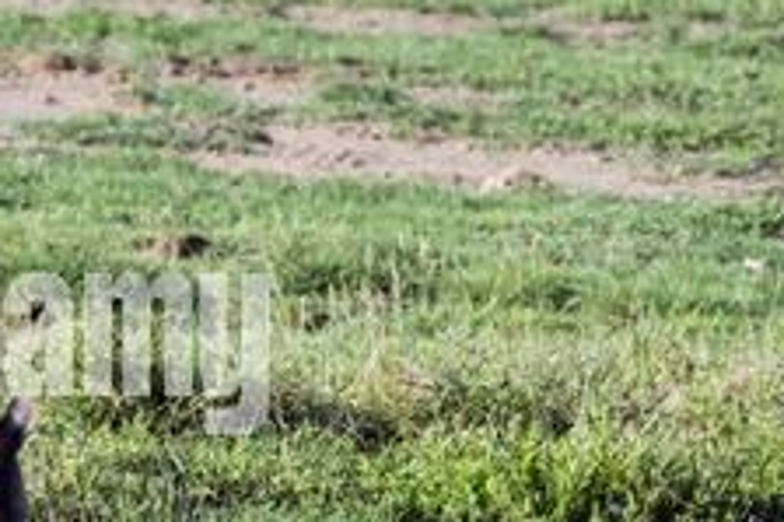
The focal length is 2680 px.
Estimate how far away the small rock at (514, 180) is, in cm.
1443.0
